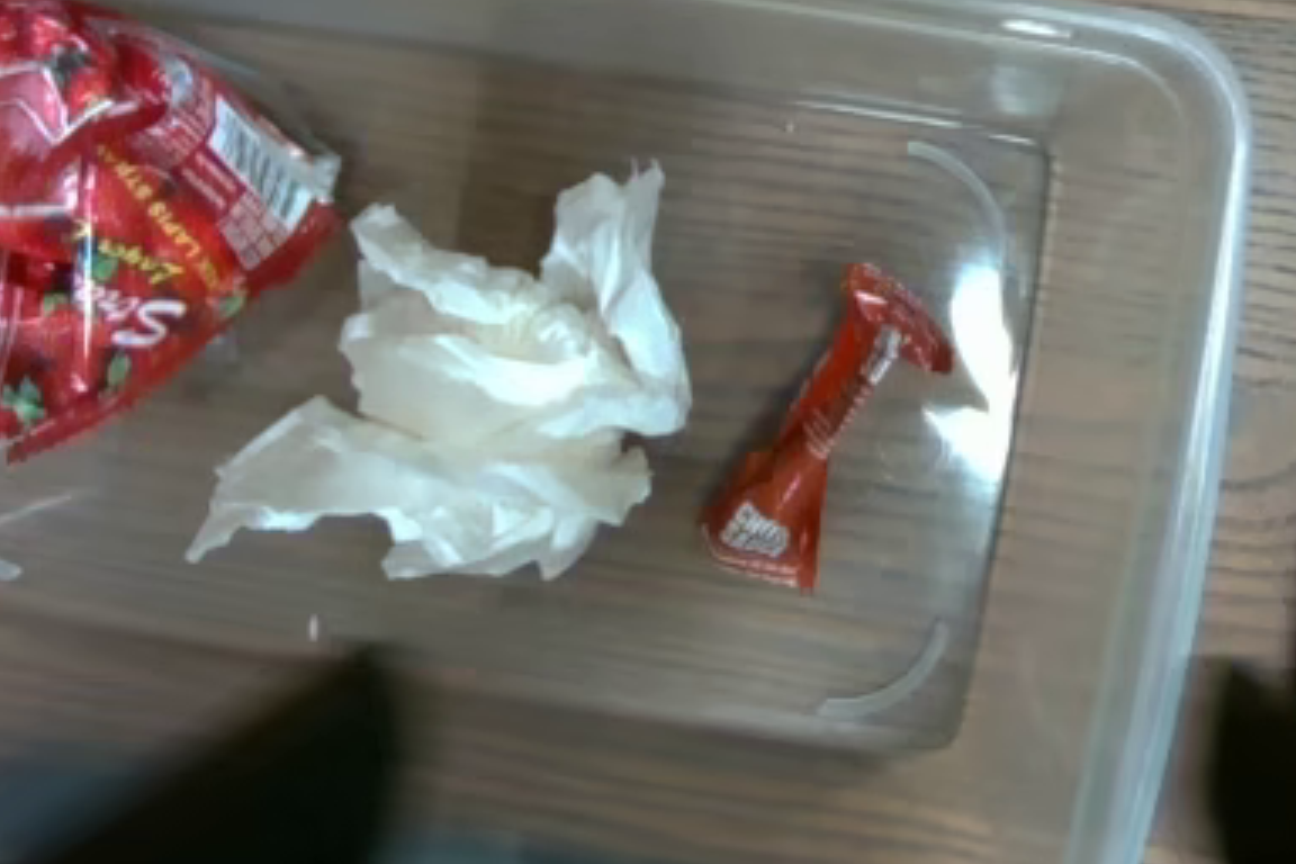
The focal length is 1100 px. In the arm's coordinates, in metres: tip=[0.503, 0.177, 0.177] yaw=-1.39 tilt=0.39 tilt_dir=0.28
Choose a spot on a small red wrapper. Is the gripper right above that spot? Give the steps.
Small red wrapper: pixel (818, 440)
Going straight down, the gripper lands at: (829, 403)
Error right in the image ≈ -0.003 m
Error up in the image ≈ -0.009 m
Image right, in the arm's axes = (cos(yaw), sin(yaw)) = (cos(-1.39), sin(-1.39)) = (0.180, -0.984)
Image up, in the arm's axes = (-sin(yaw), cos(yaw)) = (0.984, 0.180)
Move = error right * image right + error up * image up = -0.003 * (0.180, -0.984) + (-0.009) * (0.984, 0.180) = (-0.009, 0.001) m
Goal = tip + move = (0.503, 0.177) + (-0.009, 0.001) = (0.494, 0.178) m
Length of the move = sqrt((-0.009)^2 + 0.001^2) = 0.009 m
Lined up (within 0.02 m)? 0.009 < 0.02, so yes
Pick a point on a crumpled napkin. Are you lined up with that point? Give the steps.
Crumpled napkin: pixel (480, 386)
Going straight down, the gripper lands at: (829, 403)
Error right in the image ≈ -0.073 m
Error up in the image ≈ 0.007 m
Image right, in the arm's axes = (cos(yaw), sin(yaw)) = (cos(-1.39), sin(-1.39)) = (0.180, -0.984)
Image up, in the arm's axes = (-sin(yaw), cos(yaw)) = (0.984, 0.180)
Move = error right * image right + error up * image up = -0.073 * (0.180, -0.984) + 0.007 * (0.984, 0.180) = (-0.006, 0.073) m
Goal = tip + move = (0.503, 0.177) + (-0.006, 0.073) = (0.497, 0.250) m
Length of the move = sqrt((-0.006)^2 + 0.073^2) = 0.073 m
Lined up (within 0.02 m)? 0.073 >= 0.02, so no
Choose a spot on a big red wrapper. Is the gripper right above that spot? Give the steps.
Big red wrapper: pixel (59, 204)
Going straight down, the gripper lands at: (829, 403)
Error right in the image ≈ -0.178 m
Error up in the image ≈ 0.045 m
Image right, in the arm's axes = (cos(yaw), sin(yaw)) = (cos(-1.39), sin(-1.39)) = (0.180, -0.984)
Image up, in the arm's axes = (-sin(yaw), cos(yaw)) = (0.984, 0.180)
Move = error right * image right + error up * image up = -0.178 * (0.180, -0.984) + 0.045 * (0.984, 0.180) = (0.012, 0.183) m
Goal = tip + move = (0.503, 0.177) + (0.012, 0.183) = (0.515, 0.360) m
Length of the move = sqrt(0.012^2 + 0.183^2) = 0.183 m
Lined up (within 0.02 m)? 0.183 >= 0.02, so no
